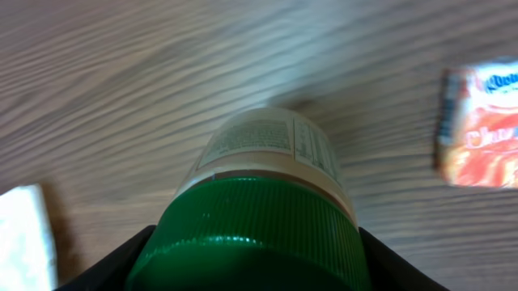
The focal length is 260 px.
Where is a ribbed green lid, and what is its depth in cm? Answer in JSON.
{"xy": [251, 234], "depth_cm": 5.5}
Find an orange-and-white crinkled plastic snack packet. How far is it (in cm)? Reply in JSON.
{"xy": [479, 124], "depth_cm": 15.1}
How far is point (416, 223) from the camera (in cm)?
19.9
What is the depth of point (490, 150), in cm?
15.3
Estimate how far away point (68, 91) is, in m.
0.236
